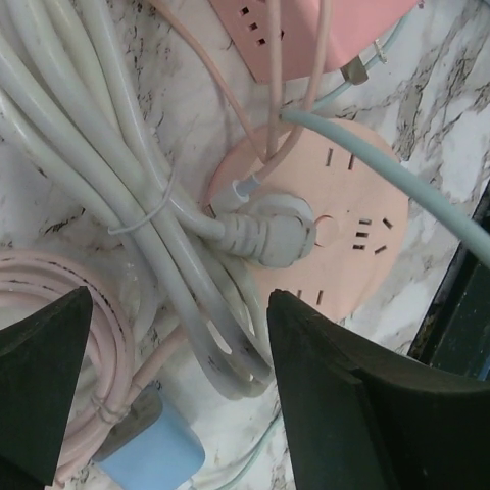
Is the strip of image to the left of the small blue adapter located at column 150, row 449 wider than the strip to its right? Format: JSON
Answer:
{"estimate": "no"}
With x increasing rightward, is the step dx from the round pink socket located at column 349, row 240 to the image centre positive? Format: JSON
Answer:
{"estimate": "no"}
For a vector drawn from the small blue adapter located at column 150, row 449 to the grey-white plug located at column 273, row 235 in image coordinates, does its horizontal component point right or left? Format: JSON
Answer:
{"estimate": "right"}
Moving rightward in the image from the grey-white plug located at column 273, row 235, is the gripper heading toward or away from the round pink socket located at column 349, row 240? Format: JSON
Answer:
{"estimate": "toward"}
If fog creeps into the image from the top edge, which of the grey-white plug located at column 273, row 235 or the small blue adapter located at column 150, row 449 is swallowed first? Format: JSON
Answer:
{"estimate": "the grey-white plug"}
